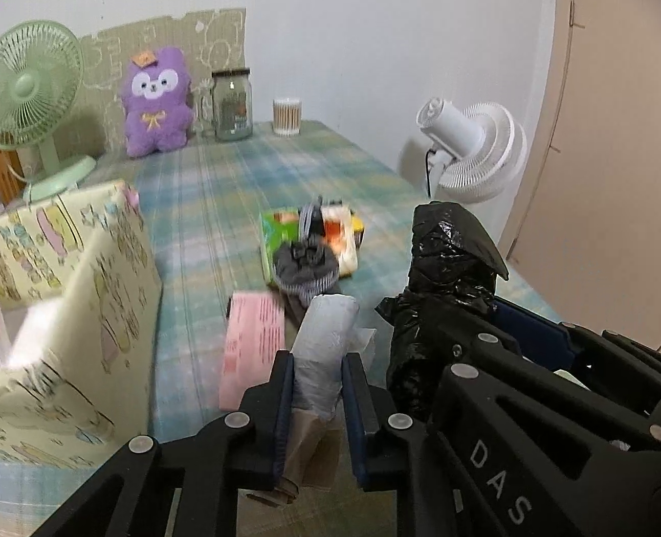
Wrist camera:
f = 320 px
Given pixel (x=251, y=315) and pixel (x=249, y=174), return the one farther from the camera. pixel (x=249, y=174)
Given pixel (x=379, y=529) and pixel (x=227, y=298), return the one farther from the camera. pixel (x=227, y=298)
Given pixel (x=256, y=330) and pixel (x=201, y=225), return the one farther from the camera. pixel (x=201, y=225)
